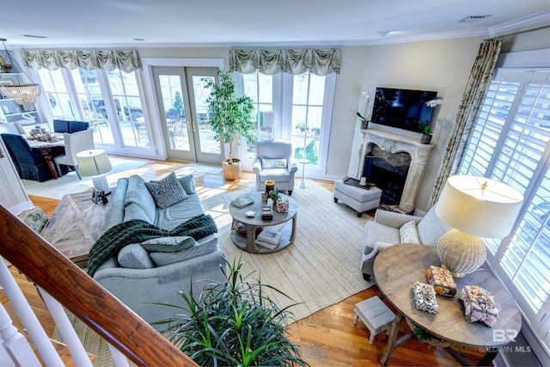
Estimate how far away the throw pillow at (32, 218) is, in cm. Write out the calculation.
Edge pixels: (20, 212), (42, 230)
Real span ≈ 27.8 cm
Span in pixels = sqrt((42 - 20)^2 + (230 - 212)^2) = 28 px
Focal length ≈ 250 px
Depth = focal length * real span / span in pixels = 250 * 27.8 / 28 = 248.2 cm
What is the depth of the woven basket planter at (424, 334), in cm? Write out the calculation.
Edge pixels: (406, 321), (450, 346)
Real span ≈ 35.7 cm
Span in pixels = sqrt((450 - 406)^2 + (346 - 321)^2) = 51 px
Depth = focal length * real span / span in pixels = 250 * 35.7 / 51 = 175.0 cm
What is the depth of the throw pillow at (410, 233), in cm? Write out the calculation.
Edge pixels: (413, 220), (413, 243)
Real span ≈ 25.1 cm
Span in pixels = 243 - 220 = 23 px
Depth = focal length * real span / span in pixels = 250 * 25.1 / 23 = 272.8 cm
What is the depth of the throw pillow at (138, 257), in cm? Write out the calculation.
Edge pixels: (117, 260), (152, 260)
Real span ≈ 27.0 cm
Span in pixels = 152 - 117 = 35 px
Depth = focal length * real span / span in pixels = 250 * 27.0 / 35 = 192.9 cm
